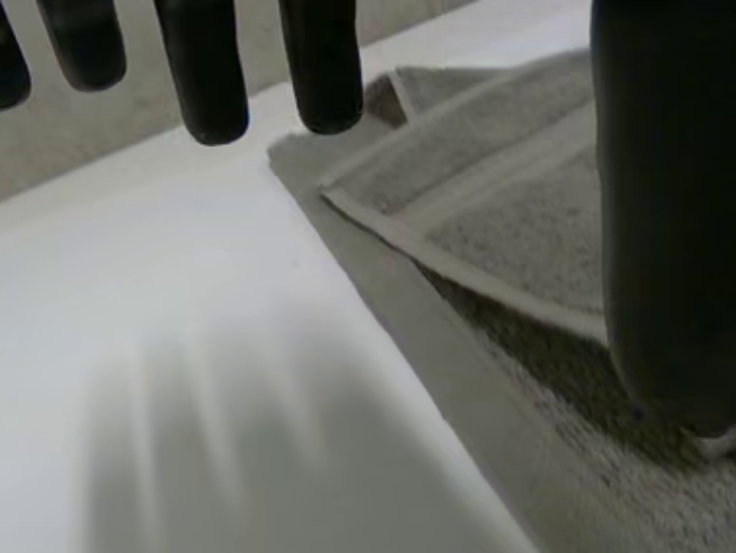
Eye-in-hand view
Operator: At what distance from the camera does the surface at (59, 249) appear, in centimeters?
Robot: 45.6 centimeters
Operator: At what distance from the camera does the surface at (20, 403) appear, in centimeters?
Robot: 30.0 centimeters
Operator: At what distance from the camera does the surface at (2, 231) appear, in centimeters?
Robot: 54.0 centimeters
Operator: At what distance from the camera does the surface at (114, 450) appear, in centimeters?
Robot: 24.9 centimeters
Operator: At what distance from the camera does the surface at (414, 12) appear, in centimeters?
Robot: 69.3 centimeters
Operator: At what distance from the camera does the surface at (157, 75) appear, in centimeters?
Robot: 64.3 centimeters
